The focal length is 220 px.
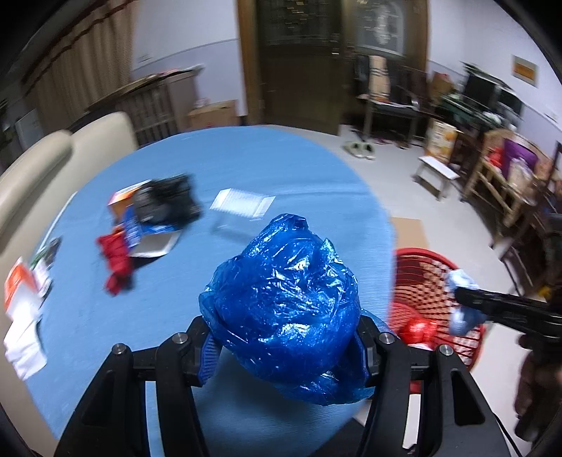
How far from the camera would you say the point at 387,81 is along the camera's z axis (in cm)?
166.5

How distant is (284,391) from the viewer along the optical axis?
3.22 inches

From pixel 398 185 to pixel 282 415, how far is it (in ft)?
5.364

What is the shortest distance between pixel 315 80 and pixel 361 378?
8.720ft

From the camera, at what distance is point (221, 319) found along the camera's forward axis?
7.9 centimetres

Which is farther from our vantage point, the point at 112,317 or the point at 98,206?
the point at 98,206

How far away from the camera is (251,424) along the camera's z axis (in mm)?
138

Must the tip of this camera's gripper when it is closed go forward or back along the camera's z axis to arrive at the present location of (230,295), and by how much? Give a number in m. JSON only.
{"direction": "back", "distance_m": 0.052}

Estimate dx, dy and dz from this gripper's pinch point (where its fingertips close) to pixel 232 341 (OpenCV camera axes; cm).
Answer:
(-1.8, 0.4, -5.5)

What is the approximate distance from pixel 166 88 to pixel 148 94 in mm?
201

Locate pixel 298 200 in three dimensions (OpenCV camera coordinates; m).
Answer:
(0.029, -0.064, 0.335)

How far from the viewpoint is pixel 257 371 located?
73mm

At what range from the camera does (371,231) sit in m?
0.284

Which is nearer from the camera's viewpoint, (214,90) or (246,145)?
(246,145)

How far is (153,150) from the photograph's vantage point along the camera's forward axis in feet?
1.839

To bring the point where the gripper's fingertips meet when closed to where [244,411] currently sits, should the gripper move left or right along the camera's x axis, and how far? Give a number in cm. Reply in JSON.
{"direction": "left", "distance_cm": 3.1}

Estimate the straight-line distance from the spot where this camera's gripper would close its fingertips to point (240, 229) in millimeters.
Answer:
184

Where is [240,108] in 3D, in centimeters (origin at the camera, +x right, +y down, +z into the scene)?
(-46.9, -156.0, 217.1)

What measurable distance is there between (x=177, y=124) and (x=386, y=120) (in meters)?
2.360

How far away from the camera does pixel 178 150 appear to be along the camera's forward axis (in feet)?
1.714

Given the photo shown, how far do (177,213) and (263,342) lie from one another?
26.6 centimetres

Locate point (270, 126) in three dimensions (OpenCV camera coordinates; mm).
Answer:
(-109, -1348, 2291)

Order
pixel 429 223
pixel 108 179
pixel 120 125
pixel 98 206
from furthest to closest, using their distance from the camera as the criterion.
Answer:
pixel 429 223
pixel 120 125
pixel 108 179
pixel 98 206

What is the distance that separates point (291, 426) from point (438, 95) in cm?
293.6

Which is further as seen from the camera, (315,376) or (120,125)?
(120,125)

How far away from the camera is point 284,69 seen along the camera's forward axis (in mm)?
1832

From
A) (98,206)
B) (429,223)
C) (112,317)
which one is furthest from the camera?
(429,223)
